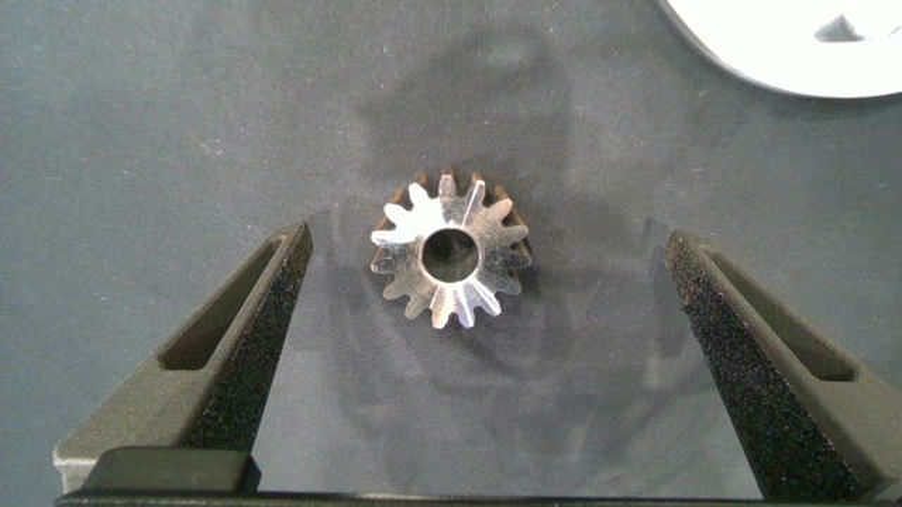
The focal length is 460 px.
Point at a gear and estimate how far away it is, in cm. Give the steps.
Location: (453, 252)
Edges: (408, 295), (505, 192)
Span in pixels = √((505 - 408)² + (295 - 192)²) = 141 px
Physical span ≈ 3.8 cm
Depth = focal length × physical span / span in pixels = 460 × 3.8 / 141 = 12.4 cm
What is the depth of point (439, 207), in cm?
11.8
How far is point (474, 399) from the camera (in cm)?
16.4
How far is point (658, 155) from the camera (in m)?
0.138
